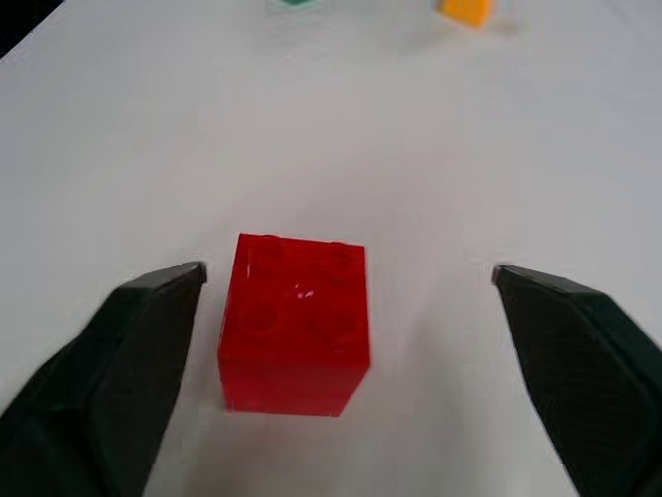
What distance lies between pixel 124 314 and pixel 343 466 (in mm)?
74

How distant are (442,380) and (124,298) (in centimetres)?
9.2

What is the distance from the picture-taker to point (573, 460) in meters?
0.07

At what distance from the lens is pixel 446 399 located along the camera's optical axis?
0.388 ft

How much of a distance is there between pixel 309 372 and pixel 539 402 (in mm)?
47

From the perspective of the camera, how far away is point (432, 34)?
26.5cm

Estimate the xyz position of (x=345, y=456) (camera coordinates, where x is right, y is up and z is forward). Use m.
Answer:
(0.005, -0.057, 0.110)

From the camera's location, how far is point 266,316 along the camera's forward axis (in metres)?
0.09

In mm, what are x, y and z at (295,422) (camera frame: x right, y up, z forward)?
(-9, -49, 113)

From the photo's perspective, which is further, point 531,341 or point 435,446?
point 435,446

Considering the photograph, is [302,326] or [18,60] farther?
[18,60]

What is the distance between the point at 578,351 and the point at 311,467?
0.07 metres

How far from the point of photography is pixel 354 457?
0.360 ft

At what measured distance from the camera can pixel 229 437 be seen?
0.11 m

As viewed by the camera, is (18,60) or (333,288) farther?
(18,60)

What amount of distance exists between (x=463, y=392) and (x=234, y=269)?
0.07 meters

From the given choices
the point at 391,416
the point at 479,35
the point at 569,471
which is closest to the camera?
the point at 569,471

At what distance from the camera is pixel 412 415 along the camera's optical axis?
11.6 cm

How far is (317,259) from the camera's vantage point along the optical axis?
10.3cm

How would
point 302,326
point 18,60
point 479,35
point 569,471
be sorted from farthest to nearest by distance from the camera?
point 479,35
point 18,60
point 302,326
point 569,471

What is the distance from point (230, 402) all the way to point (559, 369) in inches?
3.07

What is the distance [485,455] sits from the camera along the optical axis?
0.11 m

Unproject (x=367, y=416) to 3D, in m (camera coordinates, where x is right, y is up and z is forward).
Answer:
(0.012, -0.049, 0.116)
